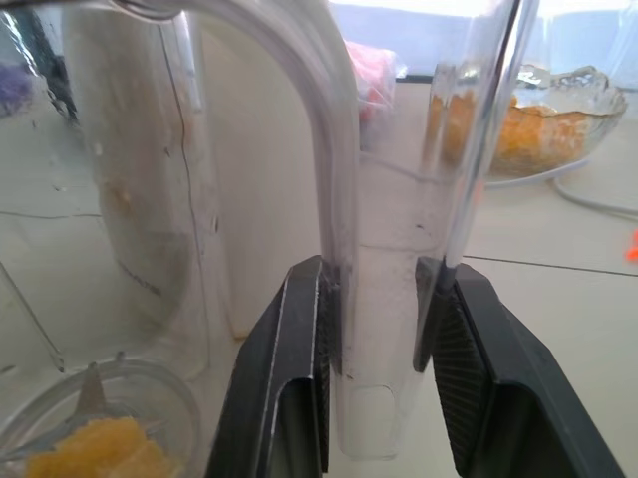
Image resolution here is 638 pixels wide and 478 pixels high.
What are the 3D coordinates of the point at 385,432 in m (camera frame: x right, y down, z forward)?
(0.018, 0.051, 0.103)

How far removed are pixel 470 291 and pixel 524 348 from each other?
1.3 centimetres

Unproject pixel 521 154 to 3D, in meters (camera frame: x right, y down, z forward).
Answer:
(0.171, -0.070, 0.325)

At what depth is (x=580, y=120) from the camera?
321 mm

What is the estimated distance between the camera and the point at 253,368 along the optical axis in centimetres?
6.2

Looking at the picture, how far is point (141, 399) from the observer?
127 mm

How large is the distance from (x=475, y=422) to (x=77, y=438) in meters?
0.093

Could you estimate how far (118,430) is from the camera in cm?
10.0

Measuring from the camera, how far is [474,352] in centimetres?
6.4

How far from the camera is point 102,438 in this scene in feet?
0.320

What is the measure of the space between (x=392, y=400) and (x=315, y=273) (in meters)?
0.041

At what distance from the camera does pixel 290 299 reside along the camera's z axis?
72 millimetres

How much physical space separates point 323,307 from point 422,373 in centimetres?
3.0

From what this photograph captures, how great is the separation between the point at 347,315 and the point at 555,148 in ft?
1.084

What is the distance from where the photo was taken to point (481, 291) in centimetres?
7.3

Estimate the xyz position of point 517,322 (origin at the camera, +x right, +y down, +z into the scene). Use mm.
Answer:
(36, 15, 69)

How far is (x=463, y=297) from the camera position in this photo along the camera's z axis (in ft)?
0.236

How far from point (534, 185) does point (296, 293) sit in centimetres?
31.8

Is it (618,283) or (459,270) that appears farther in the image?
(618,283)

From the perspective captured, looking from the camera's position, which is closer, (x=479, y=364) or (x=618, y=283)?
(x=479, y=364)
